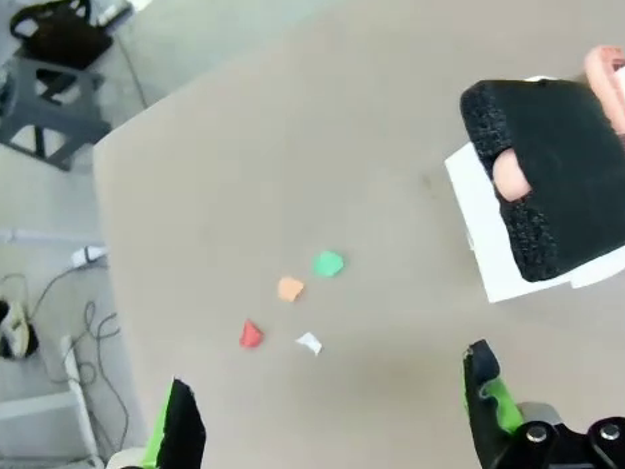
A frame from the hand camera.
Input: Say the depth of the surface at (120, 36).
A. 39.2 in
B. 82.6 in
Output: B
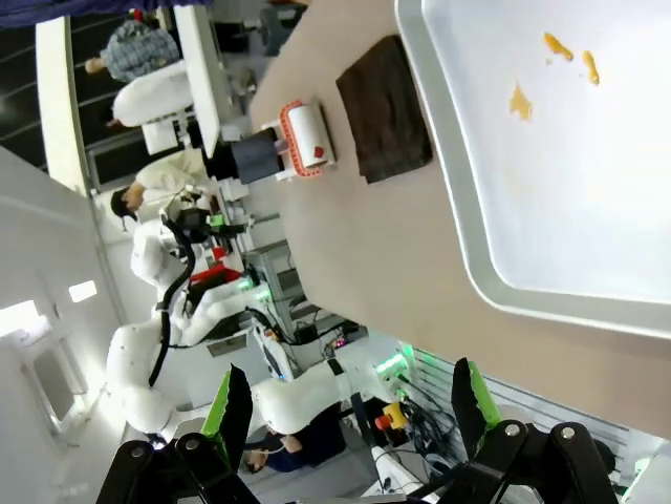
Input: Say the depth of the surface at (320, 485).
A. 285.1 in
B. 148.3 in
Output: B
